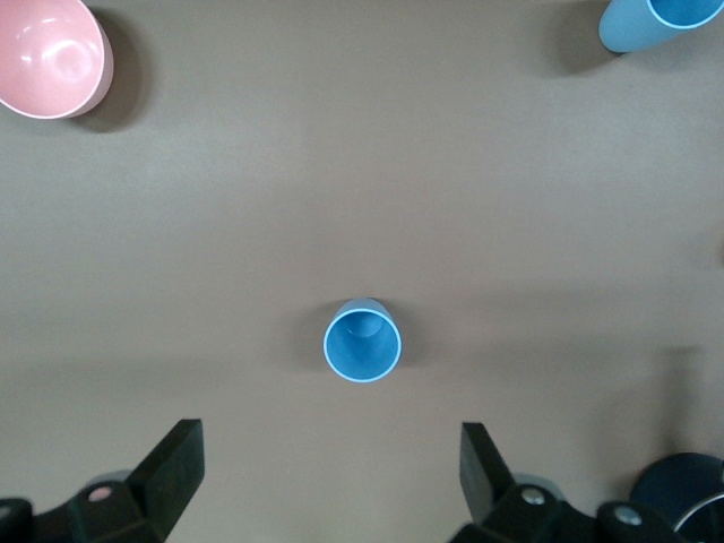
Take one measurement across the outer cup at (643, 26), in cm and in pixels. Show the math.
Real size ≈ 10.2 cm
Endpoints: (600, 26), (699, 26)
Size in pixels = 699 - 600 = 99 px
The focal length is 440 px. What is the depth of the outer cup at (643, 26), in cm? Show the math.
Distance = focal length * real size / size in pixels = 440 * 10.2 / 99 = 45.3 cm
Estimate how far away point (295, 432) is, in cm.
57.2
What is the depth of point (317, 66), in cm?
49.7
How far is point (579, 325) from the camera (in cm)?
54.5
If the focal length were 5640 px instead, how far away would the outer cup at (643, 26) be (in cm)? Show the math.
Distance = focal length * real size / size in pixels = 5640 * 10.2 / 99 = 581.1 cm
